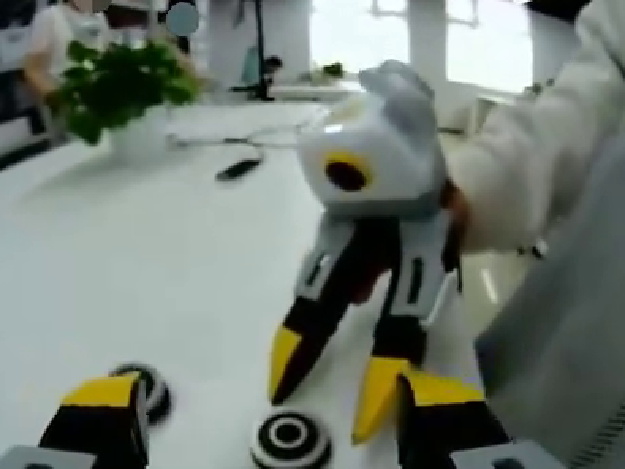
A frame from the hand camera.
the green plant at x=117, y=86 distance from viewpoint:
551 millimetres
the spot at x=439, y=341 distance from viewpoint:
242 millimetres
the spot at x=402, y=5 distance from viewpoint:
4183 millimetres
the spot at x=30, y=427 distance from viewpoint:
134 millimetres
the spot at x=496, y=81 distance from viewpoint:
4385 millimetres
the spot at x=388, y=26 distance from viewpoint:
4360 millimetres
